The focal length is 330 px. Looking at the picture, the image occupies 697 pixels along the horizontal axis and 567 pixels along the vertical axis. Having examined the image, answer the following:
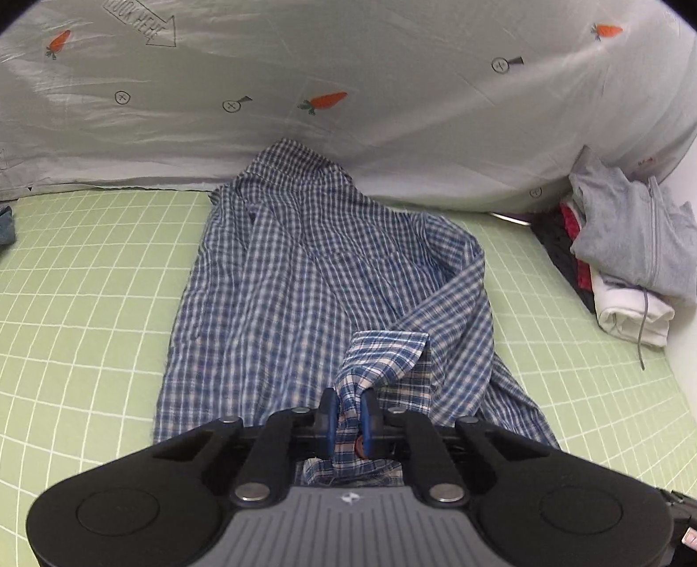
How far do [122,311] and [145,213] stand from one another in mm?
189

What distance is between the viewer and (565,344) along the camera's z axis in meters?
0.399

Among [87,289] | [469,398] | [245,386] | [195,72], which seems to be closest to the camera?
[245,386]

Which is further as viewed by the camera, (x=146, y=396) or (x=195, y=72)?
(x=195, y=72)

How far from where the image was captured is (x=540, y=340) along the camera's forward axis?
39.1 cm

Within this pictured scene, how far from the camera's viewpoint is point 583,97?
37.7 cm

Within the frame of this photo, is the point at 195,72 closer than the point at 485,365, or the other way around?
the point at 485,365

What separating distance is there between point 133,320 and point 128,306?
0.023 metres

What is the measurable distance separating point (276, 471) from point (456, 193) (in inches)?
21.53

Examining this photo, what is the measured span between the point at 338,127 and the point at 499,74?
263 millimetres

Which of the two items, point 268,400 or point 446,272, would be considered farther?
point 446,272

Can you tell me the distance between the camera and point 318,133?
0.482m

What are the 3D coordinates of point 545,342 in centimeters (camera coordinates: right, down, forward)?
(27.3, 7.6, 39.1)

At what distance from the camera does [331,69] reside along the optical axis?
1.263 feet

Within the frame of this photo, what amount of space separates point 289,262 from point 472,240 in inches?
8.05

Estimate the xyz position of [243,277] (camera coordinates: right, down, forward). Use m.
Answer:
(-0.100, -0.007, 0.303)

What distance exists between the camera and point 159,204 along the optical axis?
0.435m

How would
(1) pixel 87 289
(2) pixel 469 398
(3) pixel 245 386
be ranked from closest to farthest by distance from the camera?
(3) pixel 245 386
(2) pixel 469 398
(1) pixel 87 289

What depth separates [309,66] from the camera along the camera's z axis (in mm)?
379

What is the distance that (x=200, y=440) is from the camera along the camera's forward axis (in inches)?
3.09

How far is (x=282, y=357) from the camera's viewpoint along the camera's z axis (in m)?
0.252

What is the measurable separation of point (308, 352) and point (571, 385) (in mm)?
348

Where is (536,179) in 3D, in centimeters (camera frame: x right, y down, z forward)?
(34.1, -19.9, 51.1)
